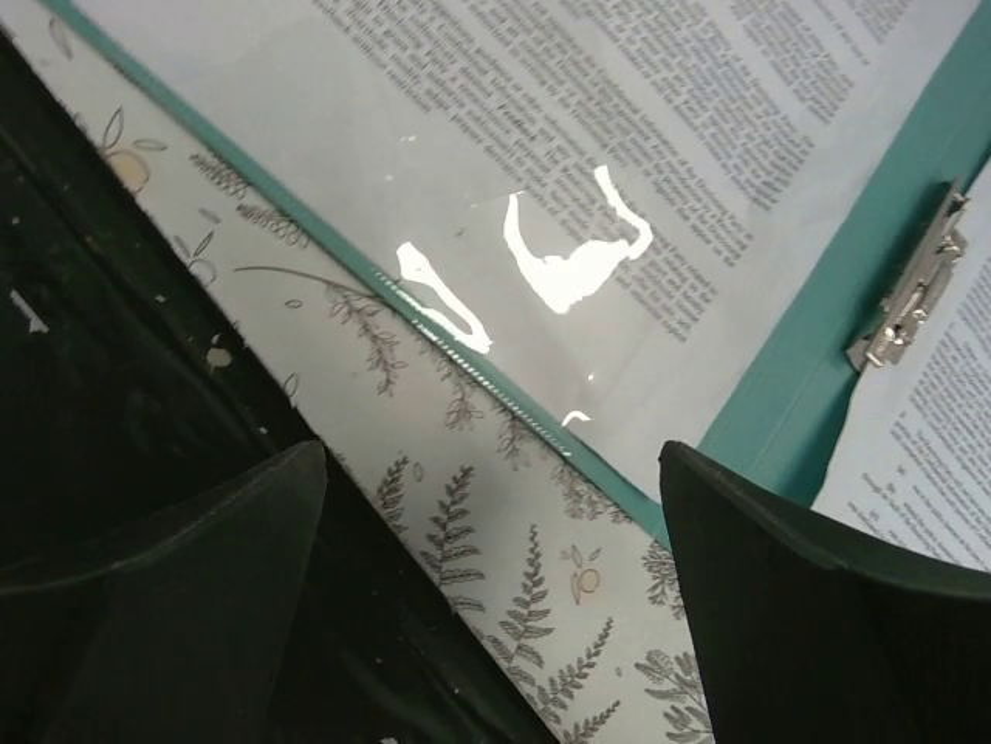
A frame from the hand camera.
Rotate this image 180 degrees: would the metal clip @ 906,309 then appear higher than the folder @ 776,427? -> No.
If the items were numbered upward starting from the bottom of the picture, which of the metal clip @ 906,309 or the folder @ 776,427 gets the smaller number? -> The folder.
